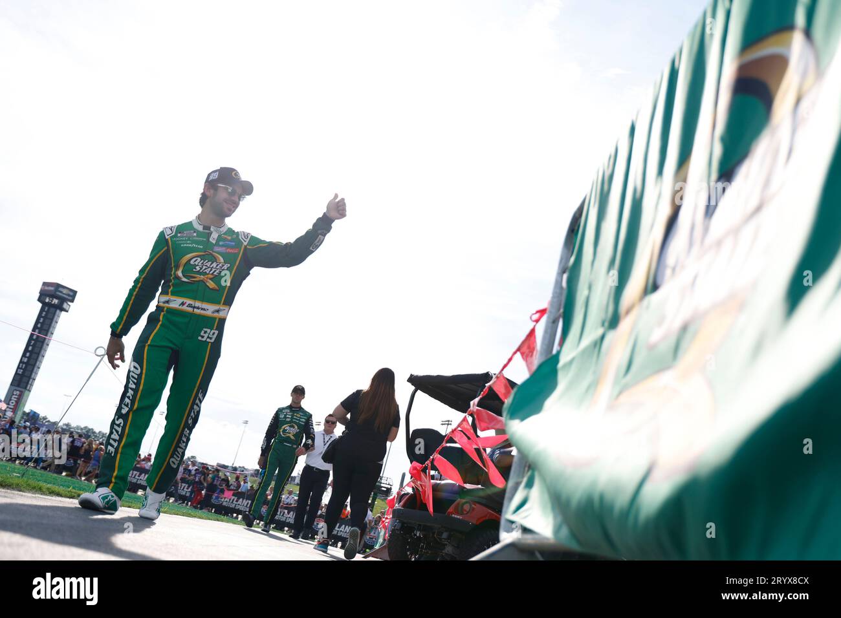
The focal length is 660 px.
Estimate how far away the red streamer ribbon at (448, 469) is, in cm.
493.8
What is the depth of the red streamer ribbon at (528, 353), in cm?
409.4
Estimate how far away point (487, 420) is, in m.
4.711
